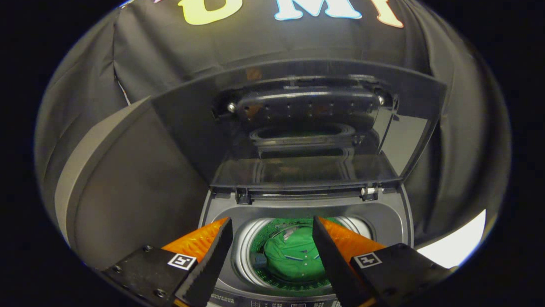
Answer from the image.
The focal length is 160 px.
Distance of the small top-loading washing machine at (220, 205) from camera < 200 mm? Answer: no
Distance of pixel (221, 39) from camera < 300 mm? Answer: no
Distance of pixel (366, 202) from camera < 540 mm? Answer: yes
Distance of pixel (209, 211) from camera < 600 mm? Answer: yes
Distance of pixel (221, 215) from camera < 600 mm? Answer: yes
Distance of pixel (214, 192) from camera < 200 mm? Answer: no
